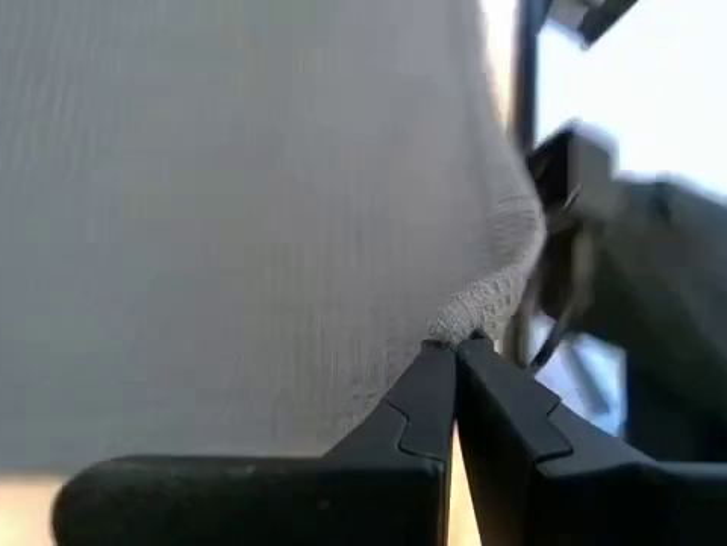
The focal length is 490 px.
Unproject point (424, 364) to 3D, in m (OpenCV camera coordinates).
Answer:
(0.011, 0.017, 0.088)

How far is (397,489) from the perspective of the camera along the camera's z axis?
0.113 ft

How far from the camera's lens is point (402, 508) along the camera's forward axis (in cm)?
3.5

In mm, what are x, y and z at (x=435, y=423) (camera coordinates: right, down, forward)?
(10, 21, 66)

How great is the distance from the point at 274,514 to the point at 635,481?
26 mm

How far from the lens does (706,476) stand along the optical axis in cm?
3.2

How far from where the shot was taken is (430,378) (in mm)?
82

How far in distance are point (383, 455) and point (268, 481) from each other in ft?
0.09

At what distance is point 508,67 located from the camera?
0.29 meters

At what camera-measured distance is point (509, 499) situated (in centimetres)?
6.4

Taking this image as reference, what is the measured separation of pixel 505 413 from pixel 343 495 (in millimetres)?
40

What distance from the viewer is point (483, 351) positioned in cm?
9.5

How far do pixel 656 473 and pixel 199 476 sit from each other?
0.107 ft

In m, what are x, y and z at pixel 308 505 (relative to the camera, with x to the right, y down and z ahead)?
(-0.004, 0.017, 0.035)

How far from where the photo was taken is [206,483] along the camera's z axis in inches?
1.41

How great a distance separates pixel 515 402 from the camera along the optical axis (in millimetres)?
71

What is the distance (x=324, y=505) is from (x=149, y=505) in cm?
1.3
